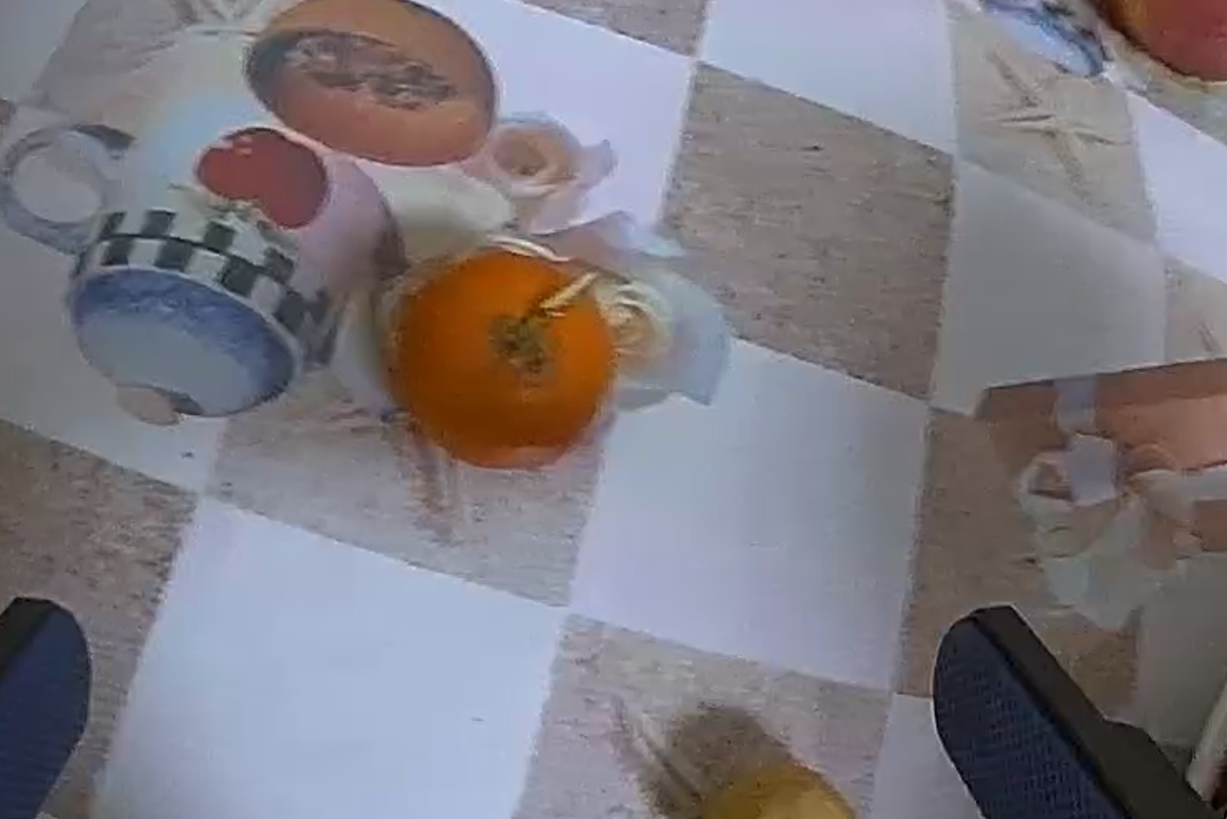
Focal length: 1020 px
> Grasp planning: width of the small orange near [498, 343], in centimetres? Roughly is fine.
4
> How much distance separates the camera from the small orange near [498, 343], in centimetres? Roughly is fine.
16
